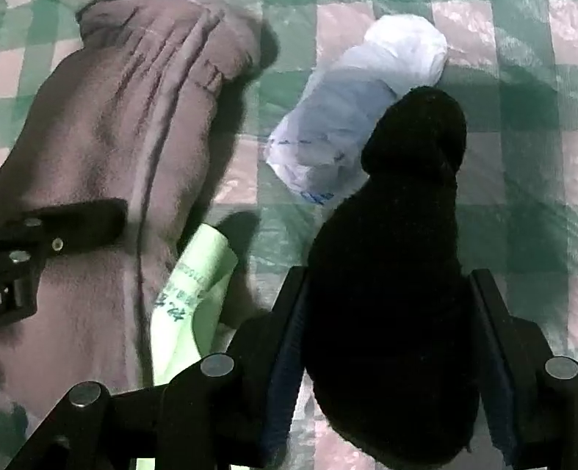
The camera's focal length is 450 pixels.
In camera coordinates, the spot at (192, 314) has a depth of 175 mm.
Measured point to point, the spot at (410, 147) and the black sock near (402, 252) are 24 mm apart.
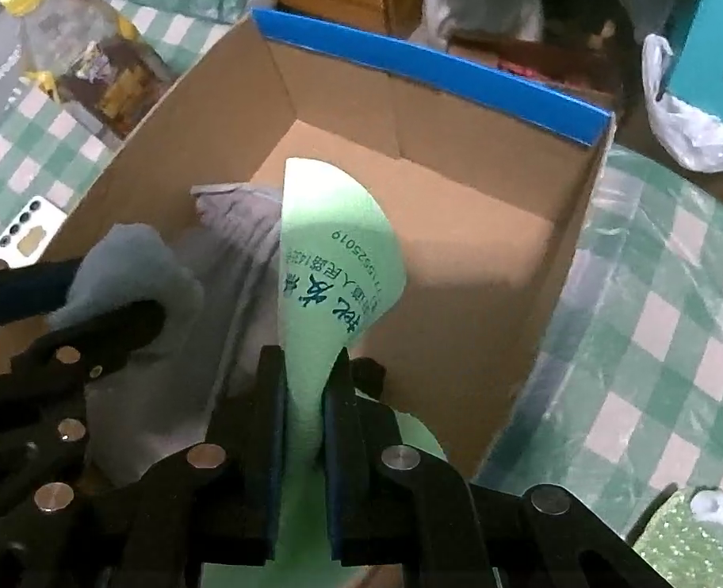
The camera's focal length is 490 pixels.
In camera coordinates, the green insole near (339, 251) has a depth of 128 mm.
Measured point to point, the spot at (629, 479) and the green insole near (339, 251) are 245 mm apart.
